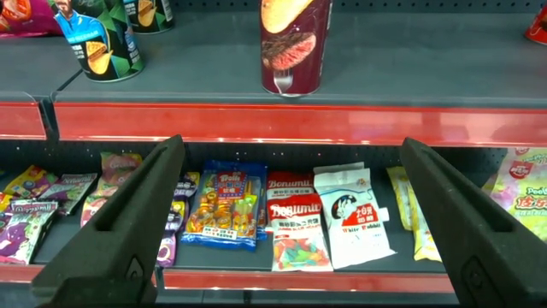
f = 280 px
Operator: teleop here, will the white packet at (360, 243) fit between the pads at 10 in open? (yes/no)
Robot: yes
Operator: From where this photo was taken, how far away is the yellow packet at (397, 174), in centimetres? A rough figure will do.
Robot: 74 cm
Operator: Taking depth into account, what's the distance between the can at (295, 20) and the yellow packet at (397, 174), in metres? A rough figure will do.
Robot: 0.62 m
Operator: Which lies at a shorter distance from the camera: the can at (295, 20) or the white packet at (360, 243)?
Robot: the can
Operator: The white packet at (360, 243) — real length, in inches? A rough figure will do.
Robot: 8 in
